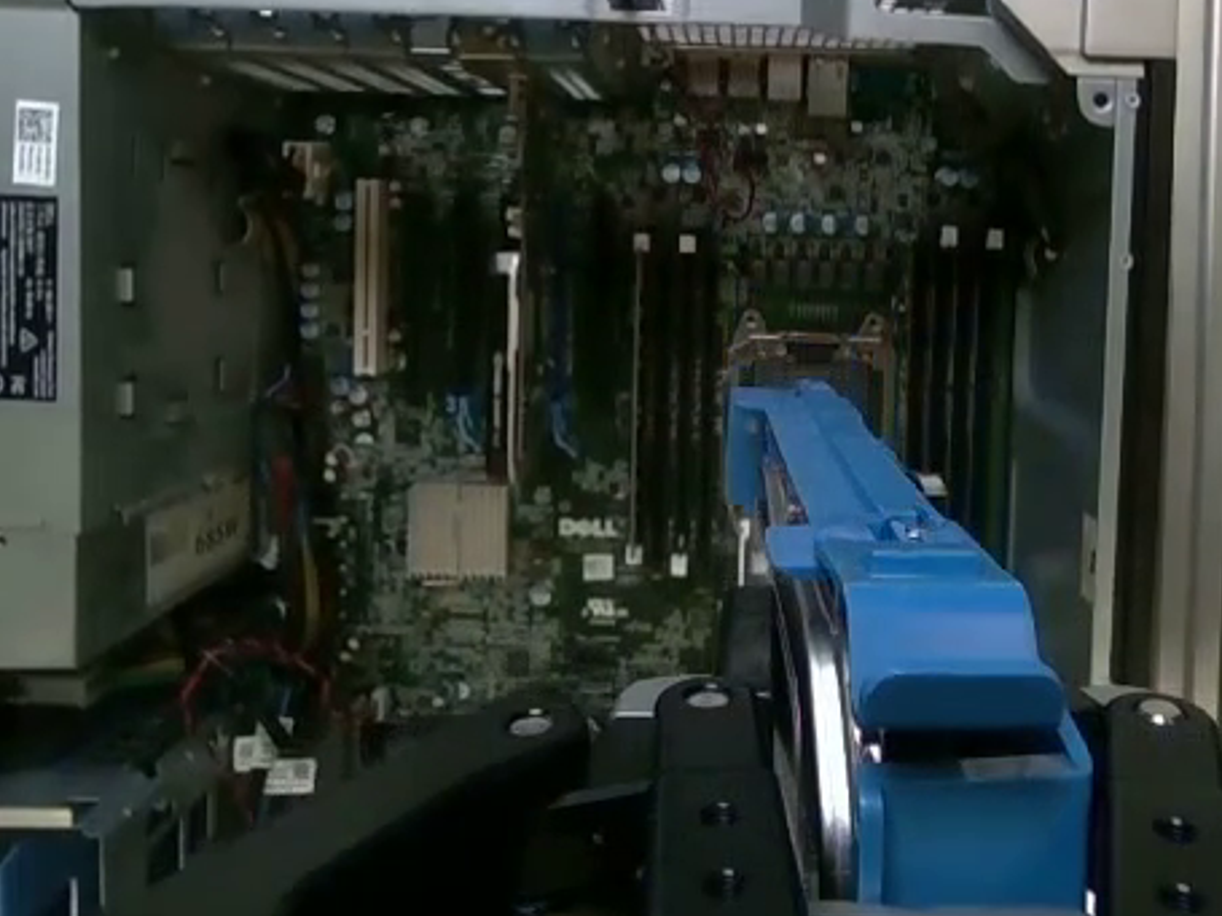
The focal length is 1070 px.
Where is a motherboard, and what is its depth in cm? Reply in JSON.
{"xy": [554, 261], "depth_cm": 47.7}
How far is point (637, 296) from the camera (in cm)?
48.0
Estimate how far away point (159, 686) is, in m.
0.43
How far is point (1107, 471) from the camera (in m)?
0.34
